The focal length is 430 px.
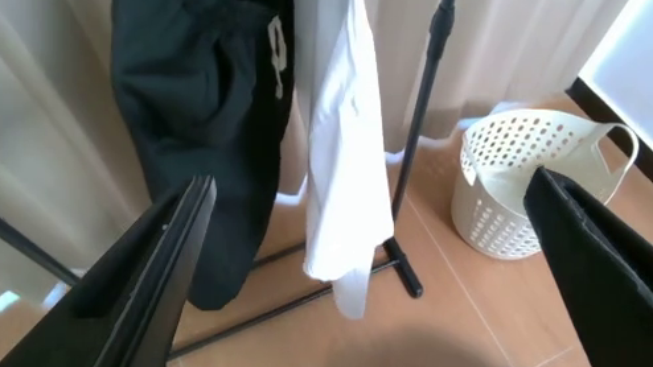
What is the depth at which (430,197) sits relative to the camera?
4.796 feet

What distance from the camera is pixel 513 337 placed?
1.171m

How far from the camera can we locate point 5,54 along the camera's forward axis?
705 millimetres

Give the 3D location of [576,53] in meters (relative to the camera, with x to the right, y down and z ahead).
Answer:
(0.875, -0.454, 1.476)

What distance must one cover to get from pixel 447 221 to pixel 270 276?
1.986ft

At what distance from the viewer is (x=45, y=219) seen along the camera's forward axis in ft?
3.392

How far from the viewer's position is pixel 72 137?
871 mm

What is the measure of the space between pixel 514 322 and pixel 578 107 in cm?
96.1

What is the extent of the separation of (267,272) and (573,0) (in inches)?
47.23

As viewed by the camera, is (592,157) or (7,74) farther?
(592,157)

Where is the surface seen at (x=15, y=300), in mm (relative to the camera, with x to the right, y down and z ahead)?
(-906, 342, 1239)

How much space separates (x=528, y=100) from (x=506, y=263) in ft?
2.251

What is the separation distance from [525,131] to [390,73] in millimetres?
489

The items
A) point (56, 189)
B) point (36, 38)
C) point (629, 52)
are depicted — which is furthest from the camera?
point (629, 52)

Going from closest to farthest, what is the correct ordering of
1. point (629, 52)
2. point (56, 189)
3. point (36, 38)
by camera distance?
1. point (36, 38)
2. point (56, 189)
3. point (629, 52)

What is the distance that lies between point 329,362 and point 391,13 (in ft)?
2.974

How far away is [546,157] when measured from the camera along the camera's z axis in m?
1.334

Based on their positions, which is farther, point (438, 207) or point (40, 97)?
point (438, 207)

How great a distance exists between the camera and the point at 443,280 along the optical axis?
1.281 meters

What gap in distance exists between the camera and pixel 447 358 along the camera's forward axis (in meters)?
1.146

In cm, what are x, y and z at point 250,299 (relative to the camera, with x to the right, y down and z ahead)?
(-22.6, 34.7, 127.1)

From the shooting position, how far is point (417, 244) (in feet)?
4.455

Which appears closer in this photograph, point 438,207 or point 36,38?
point 36,38
